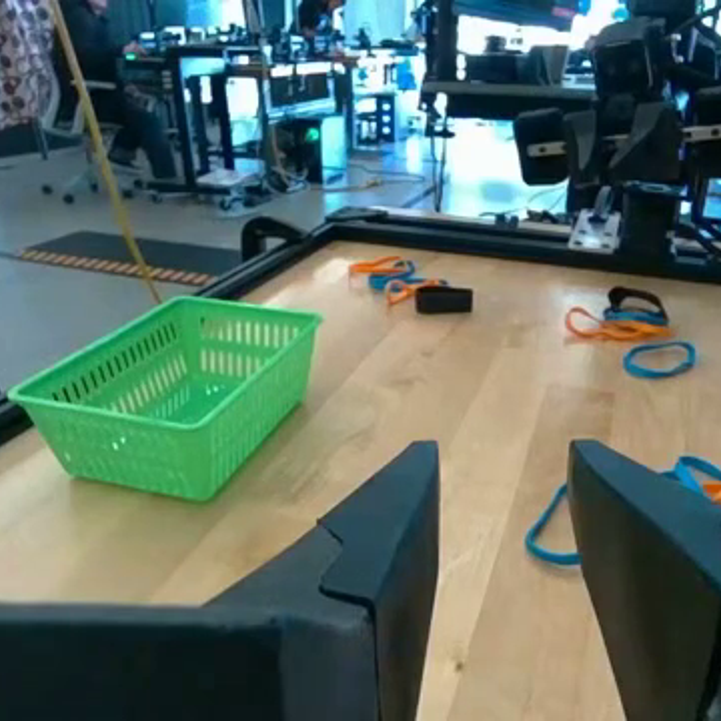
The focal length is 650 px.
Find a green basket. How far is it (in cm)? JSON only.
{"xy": [129, 427], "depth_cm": 31.2}
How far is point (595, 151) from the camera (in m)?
0.513
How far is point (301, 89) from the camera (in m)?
4.003
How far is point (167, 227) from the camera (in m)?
3.482
